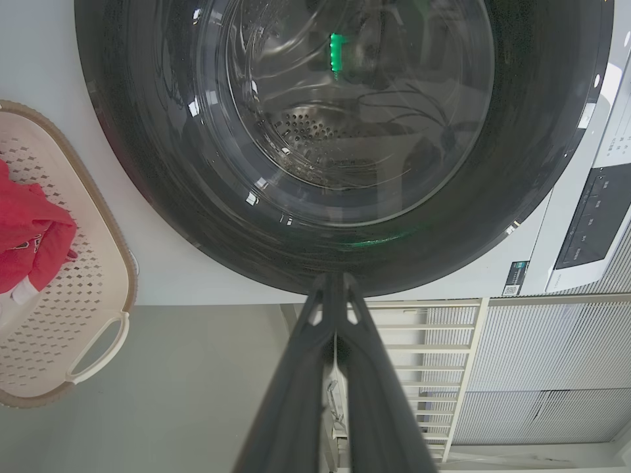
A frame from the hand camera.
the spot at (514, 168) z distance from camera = 13 inches
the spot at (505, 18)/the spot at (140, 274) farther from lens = the spot at (140, 274)
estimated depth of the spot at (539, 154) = 12 inches
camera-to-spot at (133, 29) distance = 12 inches
